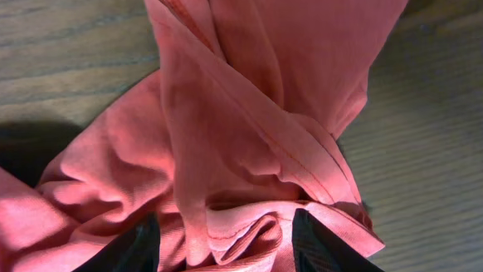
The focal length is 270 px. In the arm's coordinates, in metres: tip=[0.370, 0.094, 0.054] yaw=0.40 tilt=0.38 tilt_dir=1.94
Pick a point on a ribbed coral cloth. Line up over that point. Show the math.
Ribbed coral cloth: pixel (208, 150)
Going straight down, the gripper lands at: (223, 213)
Gap right in the picture ≈ -0.007 m
Gap up in the picture ≈ 0.026 m
Picture right, in the arm's axes = (cos(yaw), sin(yaw)) = (cos(0.40), sin(0.40)) = (0.921, 0.389)
Picture up, in the arm's axes = (-sin(yaw), cos(yaw)) = (-0.389, 0.921)
Move = gap right × picture right + gap up × picture up = -0.007 × (0.921, 0.389) + 0.026 × (-0.389, 0.921) = (-0.017, 0.021) m
Goal = tip + move = (0.370, 0.094) + (-0.017, 0.021) = (0.353, 0.115) m
Distance to move = √((-0.017)² + 0.021²) = 0.027 m
Already lined up (within 0.02 m)? 0.027 ≥ 0.02, so no
